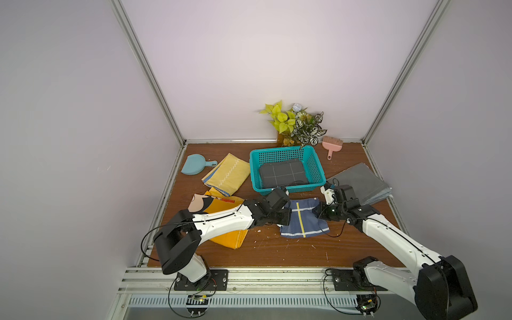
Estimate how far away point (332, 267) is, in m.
0.768
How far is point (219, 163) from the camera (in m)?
1.114
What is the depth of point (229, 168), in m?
1.085
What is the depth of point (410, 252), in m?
0.455
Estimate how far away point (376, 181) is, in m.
1.021
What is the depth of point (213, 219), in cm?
49.6
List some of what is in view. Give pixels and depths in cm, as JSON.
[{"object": "dark grey checked pillowcase", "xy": [290, 172], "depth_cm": 106.2}, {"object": "olive yellow zigzag pillowcase", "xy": [226, 177], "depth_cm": 105.1}, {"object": "artificial potted plant", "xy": [291, 132], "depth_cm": 92.6}]
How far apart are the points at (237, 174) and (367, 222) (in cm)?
67.7
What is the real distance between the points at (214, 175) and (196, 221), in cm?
60.3
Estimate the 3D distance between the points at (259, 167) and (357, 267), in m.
0.627
